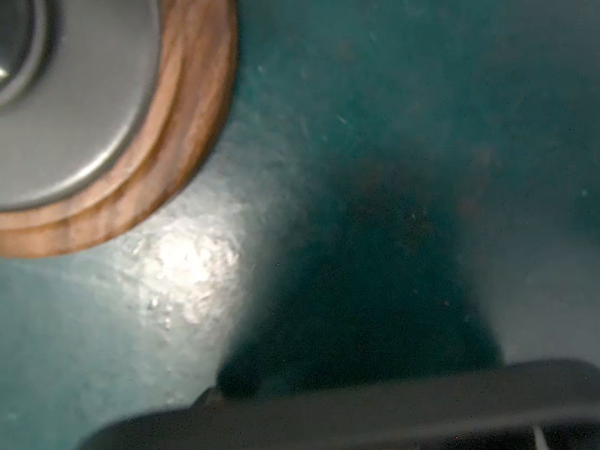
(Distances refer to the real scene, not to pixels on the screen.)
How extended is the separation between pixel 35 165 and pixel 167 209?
26mm

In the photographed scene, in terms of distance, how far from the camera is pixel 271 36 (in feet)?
0.27

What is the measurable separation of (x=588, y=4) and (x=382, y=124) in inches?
2.10

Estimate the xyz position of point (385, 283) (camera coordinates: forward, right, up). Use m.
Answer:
(0.094, 0.023, -0.014)

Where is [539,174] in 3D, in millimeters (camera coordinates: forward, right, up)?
(83, 59, 11)

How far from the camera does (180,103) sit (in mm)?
82

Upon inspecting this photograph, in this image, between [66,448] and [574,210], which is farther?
[66,448]

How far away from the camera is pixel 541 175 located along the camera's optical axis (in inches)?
3.25

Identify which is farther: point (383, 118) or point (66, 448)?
point (66, 448)

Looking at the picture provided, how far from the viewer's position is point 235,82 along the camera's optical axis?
3.41 inches

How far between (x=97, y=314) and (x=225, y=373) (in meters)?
0.04

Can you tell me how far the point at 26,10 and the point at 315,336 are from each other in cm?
8.8

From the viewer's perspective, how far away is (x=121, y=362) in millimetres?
108

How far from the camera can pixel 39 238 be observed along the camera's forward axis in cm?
9.4

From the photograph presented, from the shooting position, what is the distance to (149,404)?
0.362 feet

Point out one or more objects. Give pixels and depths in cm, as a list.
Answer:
- wood-based phone stand (185, 65): 7.9 cm

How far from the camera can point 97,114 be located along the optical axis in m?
0.08
